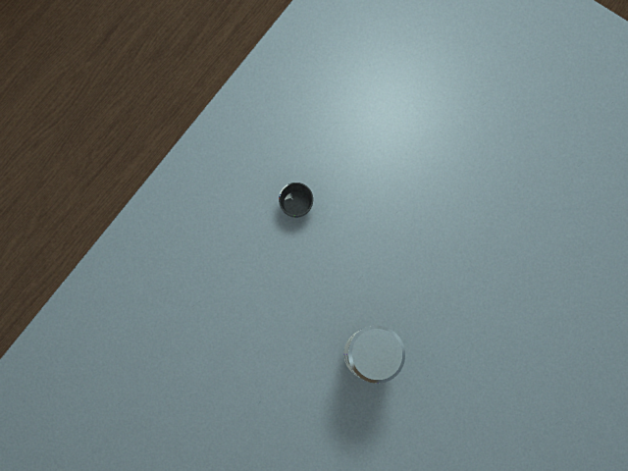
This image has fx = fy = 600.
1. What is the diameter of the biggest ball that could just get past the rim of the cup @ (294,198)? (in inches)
1.7
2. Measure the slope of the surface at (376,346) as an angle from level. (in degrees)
0
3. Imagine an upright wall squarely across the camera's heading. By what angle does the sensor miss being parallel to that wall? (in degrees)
79
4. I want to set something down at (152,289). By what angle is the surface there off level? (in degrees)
0
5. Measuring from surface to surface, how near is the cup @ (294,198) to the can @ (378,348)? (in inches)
6.8
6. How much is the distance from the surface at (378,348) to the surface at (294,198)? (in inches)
10.2
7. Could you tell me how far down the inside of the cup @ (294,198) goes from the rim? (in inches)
1.0
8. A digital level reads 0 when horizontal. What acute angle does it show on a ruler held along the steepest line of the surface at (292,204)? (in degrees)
0
